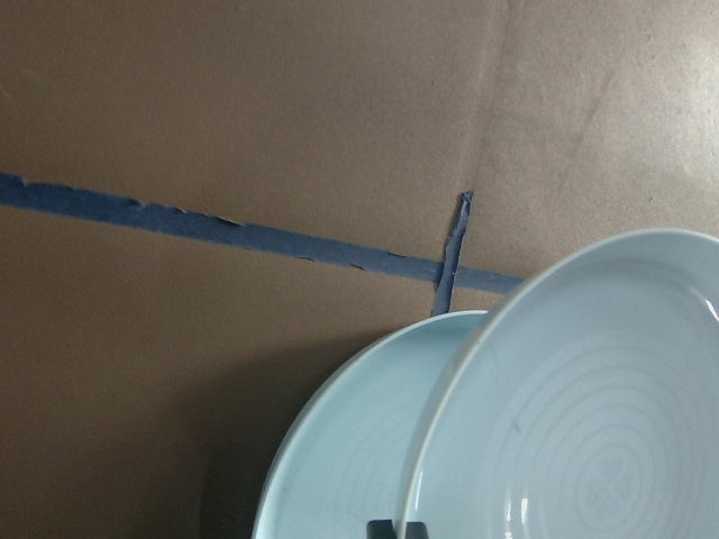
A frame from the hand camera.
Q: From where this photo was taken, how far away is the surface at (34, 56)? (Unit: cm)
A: 16 cm
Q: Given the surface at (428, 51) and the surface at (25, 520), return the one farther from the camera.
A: The surface at (428, 51)
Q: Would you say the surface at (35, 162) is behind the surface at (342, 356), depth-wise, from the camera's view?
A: No
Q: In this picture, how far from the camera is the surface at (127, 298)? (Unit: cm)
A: 18 cm
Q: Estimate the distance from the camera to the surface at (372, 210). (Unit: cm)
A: 22 cm
